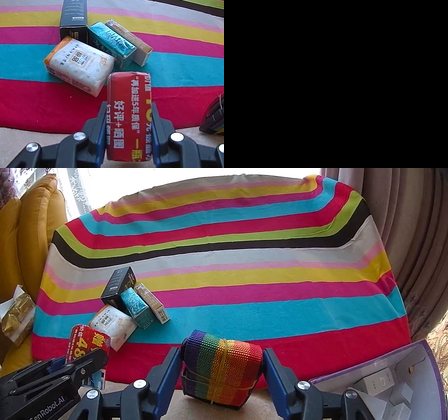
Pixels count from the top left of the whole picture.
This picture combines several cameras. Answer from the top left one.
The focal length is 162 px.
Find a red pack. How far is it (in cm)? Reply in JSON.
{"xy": [128, 118], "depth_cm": 8.9}
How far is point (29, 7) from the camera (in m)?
0.259
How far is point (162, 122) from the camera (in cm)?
9.2
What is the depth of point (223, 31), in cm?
36.3
